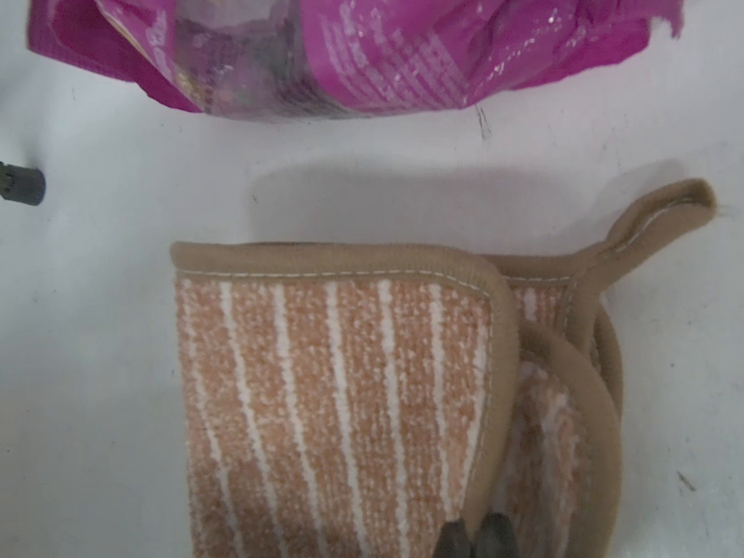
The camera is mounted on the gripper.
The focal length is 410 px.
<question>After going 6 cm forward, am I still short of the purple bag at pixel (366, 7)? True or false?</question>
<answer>false</answer>
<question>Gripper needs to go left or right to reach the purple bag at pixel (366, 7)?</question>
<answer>left</answer>
